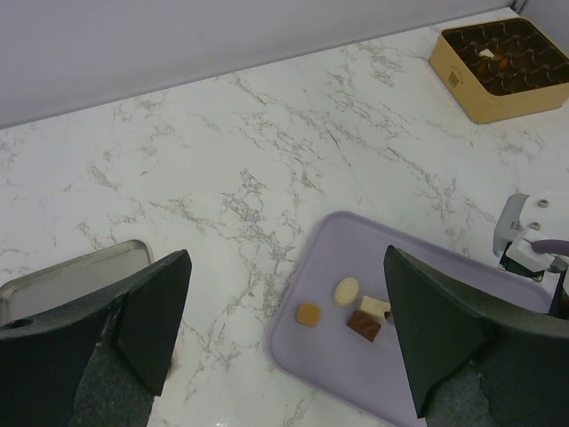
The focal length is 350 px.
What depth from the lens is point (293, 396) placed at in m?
0.376

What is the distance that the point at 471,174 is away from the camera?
1.722 feet

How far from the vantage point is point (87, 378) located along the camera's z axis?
0.074m

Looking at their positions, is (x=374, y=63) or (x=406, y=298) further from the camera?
(x=374, y=63)

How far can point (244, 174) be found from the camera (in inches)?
20.50

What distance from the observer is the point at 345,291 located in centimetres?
42.1

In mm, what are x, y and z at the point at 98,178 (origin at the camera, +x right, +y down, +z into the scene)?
(-285, -54, 516)

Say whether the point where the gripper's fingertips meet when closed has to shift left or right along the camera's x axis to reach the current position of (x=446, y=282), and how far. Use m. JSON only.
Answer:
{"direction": "right", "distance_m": 0.048}

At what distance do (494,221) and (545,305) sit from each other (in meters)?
0.123

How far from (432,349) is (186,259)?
0.097 metres

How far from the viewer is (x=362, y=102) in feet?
1.964

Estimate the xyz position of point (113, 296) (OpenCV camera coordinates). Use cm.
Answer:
(-4.7, 2.2, 9.2)

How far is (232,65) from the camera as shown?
64.8 centimetres

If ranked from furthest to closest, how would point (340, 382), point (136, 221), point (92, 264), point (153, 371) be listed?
point (136, 221) > point (92, 264) > point (340, 382) > point (153, 371)

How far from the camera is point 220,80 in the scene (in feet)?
2.043

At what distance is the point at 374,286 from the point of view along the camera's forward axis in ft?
1.426

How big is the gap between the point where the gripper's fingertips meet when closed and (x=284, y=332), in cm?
28.4

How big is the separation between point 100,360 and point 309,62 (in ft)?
2.155

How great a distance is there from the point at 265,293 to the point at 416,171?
0.291 metres

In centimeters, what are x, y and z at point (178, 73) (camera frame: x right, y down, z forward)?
(-20.1, -25.4, 62.5)

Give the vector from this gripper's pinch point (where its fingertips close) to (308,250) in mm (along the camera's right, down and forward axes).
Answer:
(27, 28, 303)

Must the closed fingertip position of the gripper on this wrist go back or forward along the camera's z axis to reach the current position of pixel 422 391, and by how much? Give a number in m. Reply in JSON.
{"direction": "back", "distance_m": 0.042}

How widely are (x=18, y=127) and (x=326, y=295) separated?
0.565 meters

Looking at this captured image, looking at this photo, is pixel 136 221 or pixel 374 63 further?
pixel 374 63

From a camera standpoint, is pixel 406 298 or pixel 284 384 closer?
pixel 406 298

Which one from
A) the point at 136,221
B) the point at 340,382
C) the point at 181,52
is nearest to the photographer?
the point at 340,382

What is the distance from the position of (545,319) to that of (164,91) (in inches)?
25.41
